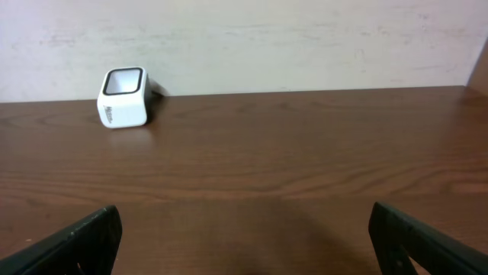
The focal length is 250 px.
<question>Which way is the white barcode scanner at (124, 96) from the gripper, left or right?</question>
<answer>left</answer>
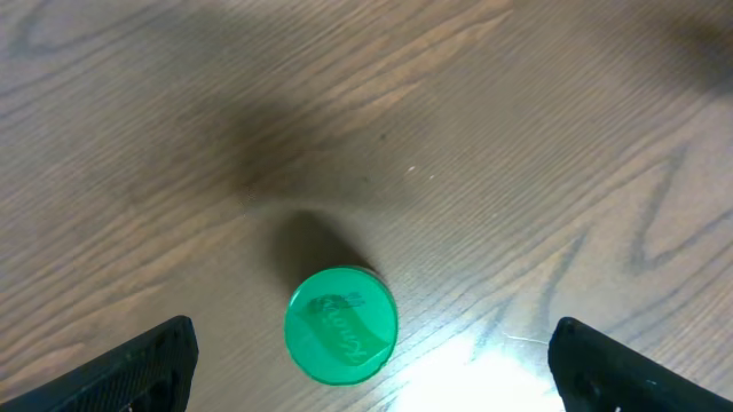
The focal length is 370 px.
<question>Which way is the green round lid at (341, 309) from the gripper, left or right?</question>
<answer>left</answer>
